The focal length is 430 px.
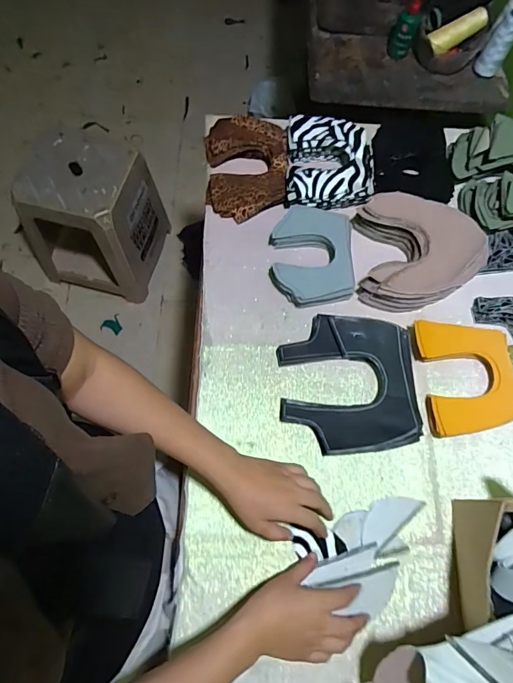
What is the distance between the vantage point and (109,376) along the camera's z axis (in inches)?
16.48

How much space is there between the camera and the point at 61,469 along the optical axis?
0.258 meters

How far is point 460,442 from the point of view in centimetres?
57.9

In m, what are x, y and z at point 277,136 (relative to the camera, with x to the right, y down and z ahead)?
(0.035, -0.343, 0.709)

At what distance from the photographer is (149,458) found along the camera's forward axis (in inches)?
15.65

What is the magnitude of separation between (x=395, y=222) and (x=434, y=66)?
40.6cm

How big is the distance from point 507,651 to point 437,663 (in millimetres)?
61

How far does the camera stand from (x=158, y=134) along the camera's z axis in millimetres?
1752

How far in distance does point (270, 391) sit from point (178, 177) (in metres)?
1.336

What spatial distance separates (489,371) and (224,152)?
534 mm

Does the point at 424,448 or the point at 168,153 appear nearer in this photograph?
the point at 424,448

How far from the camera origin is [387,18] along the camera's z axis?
2.752 ft

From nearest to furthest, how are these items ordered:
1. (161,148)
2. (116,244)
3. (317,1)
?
(317,1), (116,244), (161,148)

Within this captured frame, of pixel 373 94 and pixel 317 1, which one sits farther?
pixel 317 1

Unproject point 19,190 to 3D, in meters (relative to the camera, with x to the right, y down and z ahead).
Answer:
(-0.599, -0.382, 1.063)

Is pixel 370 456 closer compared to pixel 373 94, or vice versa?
pixel 370 456

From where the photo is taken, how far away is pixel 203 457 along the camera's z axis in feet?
1.503

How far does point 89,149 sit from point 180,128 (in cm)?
75.3

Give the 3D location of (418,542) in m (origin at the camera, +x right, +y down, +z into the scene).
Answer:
(0.200, 0.248, 0.535)

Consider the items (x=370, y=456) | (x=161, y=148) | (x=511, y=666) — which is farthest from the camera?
(x=161, y=148)

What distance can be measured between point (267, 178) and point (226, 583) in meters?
0.580

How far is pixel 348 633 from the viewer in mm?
466

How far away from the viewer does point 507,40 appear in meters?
0.753
